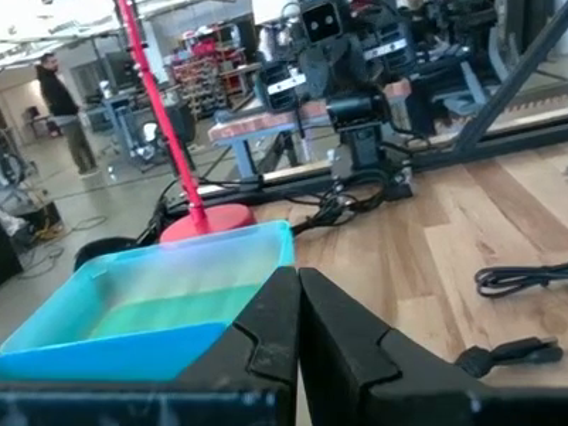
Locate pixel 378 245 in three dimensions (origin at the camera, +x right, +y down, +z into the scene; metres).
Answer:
(0.110, 0.038, 0.546)

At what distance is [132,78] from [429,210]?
5433mm

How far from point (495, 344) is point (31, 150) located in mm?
5535

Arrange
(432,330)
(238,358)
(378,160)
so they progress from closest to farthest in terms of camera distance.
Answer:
(238,358), (432,330), (378,160)

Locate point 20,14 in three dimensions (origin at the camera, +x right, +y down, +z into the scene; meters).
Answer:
(-2.837, -2.136, 4.764)

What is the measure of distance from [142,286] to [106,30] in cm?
540.2

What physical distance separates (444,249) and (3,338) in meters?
2.843

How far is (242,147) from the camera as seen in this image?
1.847m

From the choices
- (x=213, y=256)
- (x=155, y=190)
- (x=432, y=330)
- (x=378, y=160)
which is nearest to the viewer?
(x=432, y=330)

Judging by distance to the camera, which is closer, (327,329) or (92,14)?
(327,329)

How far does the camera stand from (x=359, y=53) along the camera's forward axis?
1.784ft

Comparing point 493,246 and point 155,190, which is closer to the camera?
point 493,246

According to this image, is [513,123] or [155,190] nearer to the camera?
[513,123]

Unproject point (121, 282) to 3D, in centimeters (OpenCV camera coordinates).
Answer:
(-20.0, 8.5, 54.9)

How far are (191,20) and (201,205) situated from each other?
16.069ft

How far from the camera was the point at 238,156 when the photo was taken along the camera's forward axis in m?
1.866

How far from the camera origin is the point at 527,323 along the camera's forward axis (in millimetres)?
362

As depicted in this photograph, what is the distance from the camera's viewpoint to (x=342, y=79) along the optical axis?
530 millimetres

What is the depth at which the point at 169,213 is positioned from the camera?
819 mm

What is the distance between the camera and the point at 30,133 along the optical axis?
496.1 centimetres

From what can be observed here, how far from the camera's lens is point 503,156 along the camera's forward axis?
716mm

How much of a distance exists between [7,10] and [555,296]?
579.3cm

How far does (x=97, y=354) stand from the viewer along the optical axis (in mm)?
351
